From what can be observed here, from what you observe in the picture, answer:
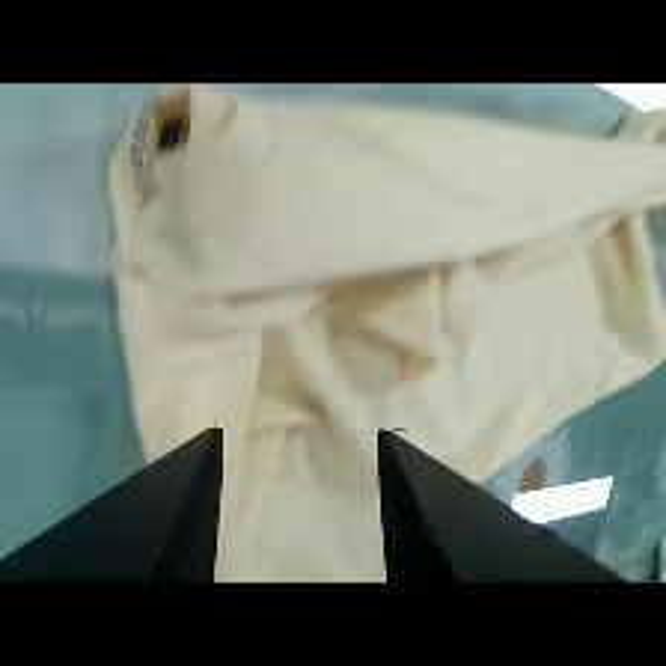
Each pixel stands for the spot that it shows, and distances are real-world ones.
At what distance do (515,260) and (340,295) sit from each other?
167mm

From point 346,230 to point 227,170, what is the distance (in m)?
0.080

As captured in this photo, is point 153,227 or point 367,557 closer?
point 153,227

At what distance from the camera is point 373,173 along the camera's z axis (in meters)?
0.388

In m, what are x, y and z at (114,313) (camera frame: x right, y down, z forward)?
(-0.082, -0.013, 0.300)

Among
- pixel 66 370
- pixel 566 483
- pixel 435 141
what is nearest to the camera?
pixel 66 370

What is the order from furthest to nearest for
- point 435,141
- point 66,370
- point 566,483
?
1. point 566,483
2. point 435,141
3. point 66,370

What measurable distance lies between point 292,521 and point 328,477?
3.2 centimetres

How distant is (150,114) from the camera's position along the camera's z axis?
0.980ft

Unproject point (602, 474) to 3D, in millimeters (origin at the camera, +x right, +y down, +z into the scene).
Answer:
(269, 120, 657)

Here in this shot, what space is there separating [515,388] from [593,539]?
24.5 centimetres

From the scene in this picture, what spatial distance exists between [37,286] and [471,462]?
33.2 cm

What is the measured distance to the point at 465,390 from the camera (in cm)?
48.3

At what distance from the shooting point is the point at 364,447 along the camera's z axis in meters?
0.418

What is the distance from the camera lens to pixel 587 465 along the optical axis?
634mm

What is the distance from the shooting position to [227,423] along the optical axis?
0.349 m

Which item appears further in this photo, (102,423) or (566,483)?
(566,483)

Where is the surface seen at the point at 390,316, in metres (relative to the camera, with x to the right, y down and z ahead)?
(0.047, -0.016, 0.417)

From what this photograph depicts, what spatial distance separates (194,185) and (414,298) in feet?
0.533

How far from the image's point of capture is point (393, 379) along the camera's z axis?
432mm

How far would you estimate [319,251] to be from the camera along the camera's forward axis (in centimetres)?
36.9

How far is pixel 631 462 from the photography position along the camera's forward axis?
0.698 meters

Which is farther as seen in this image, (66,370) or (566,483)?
(566,483)
